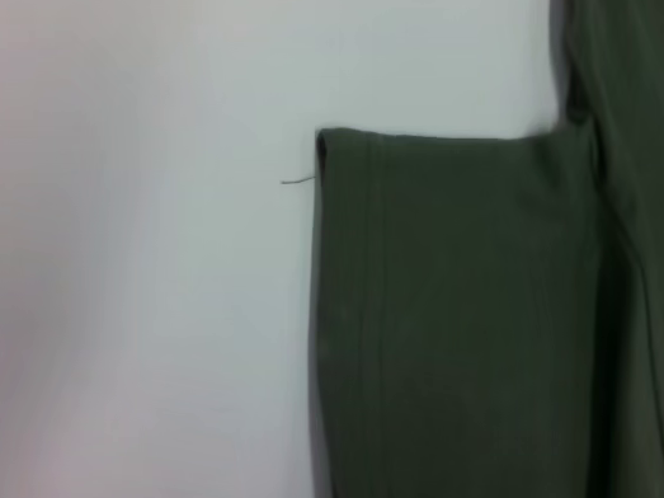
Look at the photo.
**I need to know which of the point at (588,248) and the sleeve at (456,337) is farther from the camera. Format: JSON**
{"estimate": "point at (588,248)"}

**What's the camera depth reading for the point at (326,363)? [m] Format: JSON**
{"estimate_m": 0.209}

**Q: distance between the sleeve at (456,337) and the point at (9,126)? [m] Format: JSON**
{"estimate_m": 0.136}

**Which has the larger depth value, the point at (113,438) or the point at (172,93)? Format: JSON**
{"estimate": "point at (172,93)"}

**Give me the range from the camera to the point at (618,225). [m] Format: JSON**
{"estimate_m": 0.271}

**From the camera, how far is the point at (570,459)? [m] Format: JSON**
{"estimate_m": 0.241}

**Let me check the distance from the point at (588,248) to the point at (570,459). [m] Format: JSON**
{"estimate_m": 0.071}

